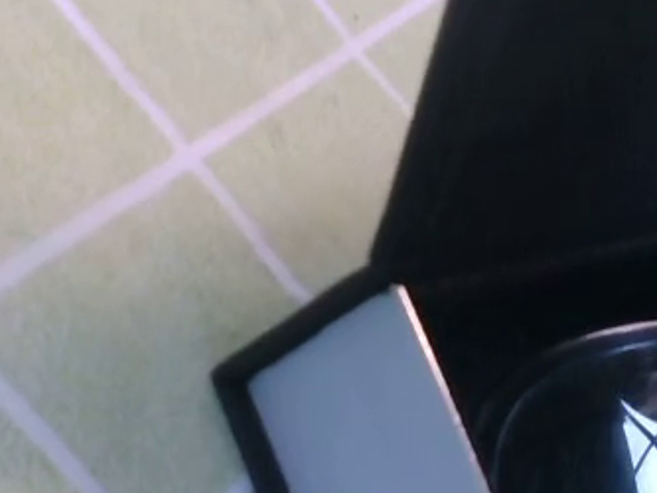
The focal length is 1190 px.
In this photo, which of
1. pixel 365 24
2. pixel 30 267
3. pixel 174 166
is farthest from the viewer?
pixel 365 24

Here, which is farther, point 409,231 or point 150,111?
point 150,111

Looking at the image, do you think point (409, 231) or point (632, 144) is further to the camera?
point (632, 144)

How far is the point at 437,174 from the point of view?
131 millimetres

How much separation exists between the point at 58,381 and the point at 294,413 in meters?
0.03

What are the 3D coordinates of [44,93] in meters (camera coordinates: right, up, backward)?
(-0.037, 0.020, -0.161)

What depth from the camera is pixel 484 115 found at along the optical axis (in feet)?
0.42

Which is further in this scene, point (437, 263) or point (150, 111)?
point (150, 111)

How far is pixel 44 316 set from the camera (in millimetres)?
147

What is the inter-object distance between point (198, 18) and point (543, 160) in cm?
6.6

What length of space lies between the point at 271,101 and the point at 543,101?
6.1cm

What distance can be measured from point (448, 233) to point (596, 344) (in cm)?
3.4

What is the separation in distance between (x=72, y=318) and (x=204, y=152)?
3.6cm

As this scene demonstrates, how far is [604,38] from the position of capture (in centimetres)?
13.6

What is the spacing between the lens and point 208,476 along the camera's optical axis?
150 millimetres

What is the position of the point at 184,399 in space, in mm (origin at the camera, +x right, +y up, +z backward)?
(-18, -20, -153)

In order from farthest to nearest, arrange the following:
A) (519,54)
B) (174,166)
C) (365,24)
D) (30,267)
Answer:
(365,24), (174,166), (30,267), (519,54)

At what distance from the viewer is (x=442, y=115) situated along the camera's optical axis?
0.12 m

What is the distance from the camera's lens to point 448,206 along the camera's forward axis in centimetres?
13.6

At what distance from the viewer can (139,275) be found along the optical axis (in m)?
0.16

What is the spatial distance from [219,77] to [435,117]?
65mm

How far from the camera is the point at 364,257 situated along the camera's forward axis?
184 mm

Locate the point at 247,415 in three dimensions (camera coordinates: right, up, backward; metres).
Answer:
(-0.010, -0.022, -0.155)
